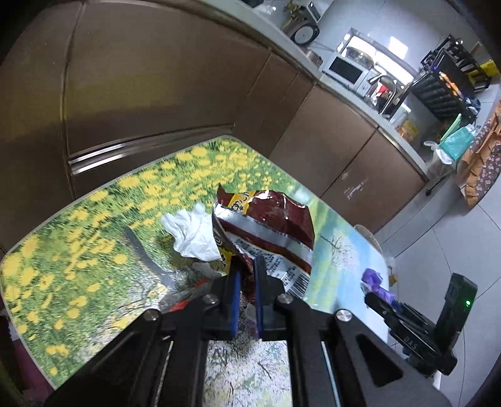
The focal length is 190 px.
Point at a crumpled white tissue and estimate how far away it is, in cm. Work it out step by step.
Position in the image: (196, 236)
Edges: (182, 209), (200, 260)
Size in pixels = √((200 - 182)² + (260 - 209)²) = 54 px
Real size ≈ 6.1 cm
Depth = focal length × real size / size in pixels = 190 × 6.1 / 54 = 21.5 cm
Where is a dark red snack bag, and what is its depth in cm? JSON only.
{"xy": [266, 229], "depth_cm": 12.6}
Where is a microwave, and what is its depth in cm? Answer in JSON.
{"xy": [344, 70], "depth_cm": 111.6}
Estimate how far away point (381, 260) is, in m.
0.428
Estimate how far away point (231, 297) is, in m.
0.080
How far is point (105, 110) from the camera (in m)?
0.247
